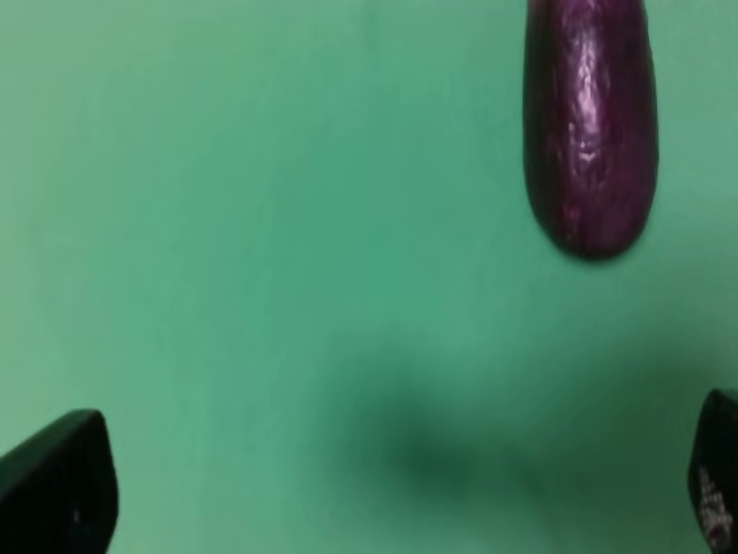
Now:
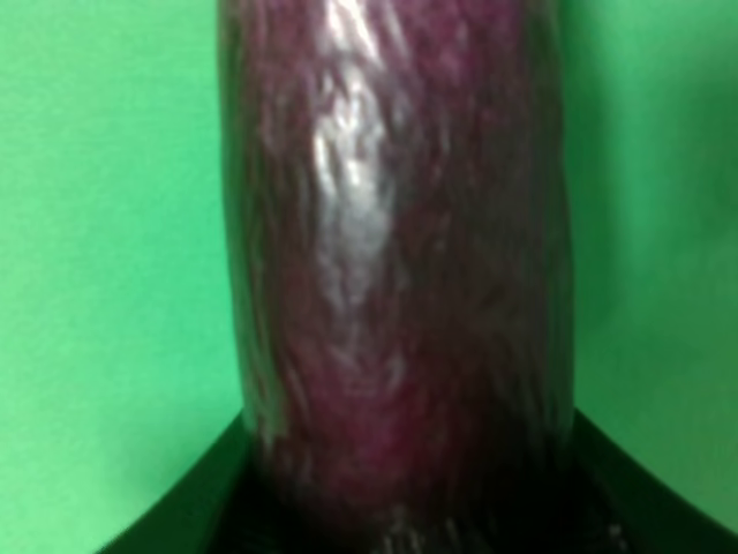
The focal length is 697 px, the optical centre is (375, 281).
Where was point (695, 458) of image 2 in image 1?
[716, 286]
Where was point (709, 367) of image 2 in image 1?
[719, 232]
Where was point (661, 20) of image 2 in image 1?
[689, 62]
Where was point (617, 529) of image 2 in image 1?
on the gripper
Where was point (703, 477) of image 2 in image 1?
[721, 298]
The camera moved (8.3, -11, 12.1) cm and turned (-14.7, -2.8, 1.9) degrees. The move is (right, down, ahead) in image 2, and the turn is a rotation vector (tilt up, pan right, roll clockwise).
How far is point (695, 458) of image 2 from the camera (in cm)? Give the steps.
Match in image 1: (716, 286)
Lens distortion: small
Without the rotation = (716, 286) rotated by (14.7, 2.8, -1.9) degrees = (769, 88)
Parallax in y = 88 − 458 = -370 px
Pixels from centre = 88 − 281 = -193 px
Depth = (focal length × move down − pixels from centre × move ahead) ÷ parallax = (697 × (-11) − (-193) × 12.1) ÷ (-370) = (-7667 − (-2335.3)) ÷ (-370) = -5331.7 ÷ (-370) = 14.4 cm
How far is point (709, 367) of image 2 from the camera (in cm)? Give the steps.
Match in image 1: (719, 232)
Lens distortion: small
Without the rotation = (719, 232) rotated by (14.7, 2.8, -1.9) degrees = (779, 27)
Parallax in y = 27 − 367 = -340 px
Pixels from centre = 27 − 281 = -254 px
Depth = (focal length × move down − pixels from centre × move ahead) ÷ parallax = (697 × (-11) − (-254) × 12.1) ÷ (-340) = (-7667 − (-3073.4)) ÷ (-340) = -4593.6 ÷ (-340) = 13.5 cm
